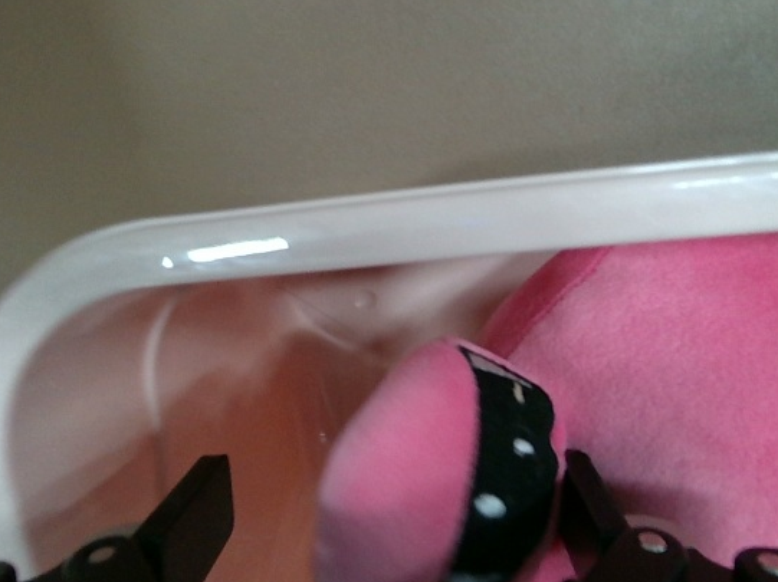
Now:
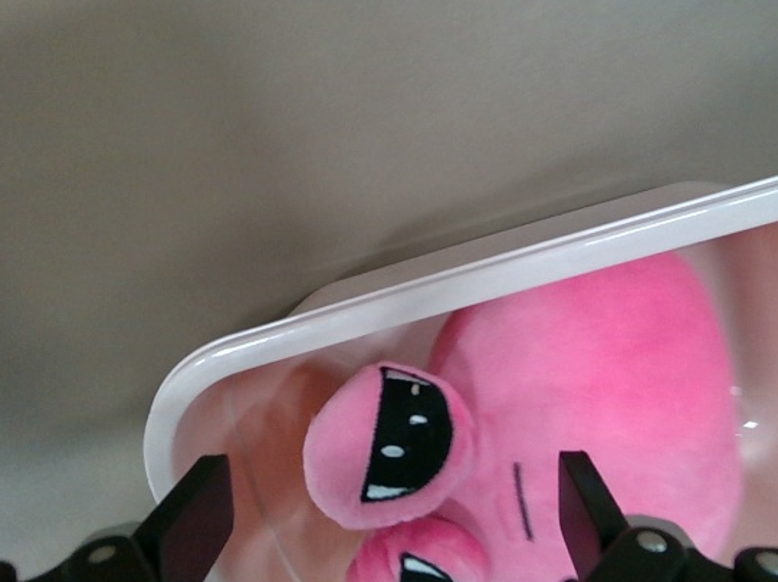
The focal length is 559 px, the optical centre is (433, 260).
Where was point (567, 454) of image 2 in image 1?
on the gripper
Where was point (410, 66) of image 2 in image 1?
out of view
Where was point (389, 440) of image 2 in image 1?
moved
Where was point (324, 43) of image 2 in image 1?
out of view
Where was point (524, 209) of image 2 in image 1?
hidden
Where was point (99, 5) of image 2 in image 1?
out of view
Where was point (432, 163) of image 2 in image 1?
[519, 82]
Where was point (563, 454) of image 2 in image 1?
on the gripper
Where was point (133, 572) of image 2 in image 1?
on the gripper
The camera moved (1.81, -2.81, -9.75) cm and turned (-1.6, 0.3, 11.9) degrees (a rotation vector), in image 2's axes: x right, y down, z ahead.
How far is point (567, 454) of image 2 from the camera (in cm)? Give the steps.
Match in image 1: it moves with the camera, so can't triangulate
Estimated depth ≈ 14.5 cm
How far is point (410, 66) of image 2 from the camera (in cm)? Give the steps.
Match in image 1: out of view, so can't triangulate
Estimated depth ≈ 31.0 cm
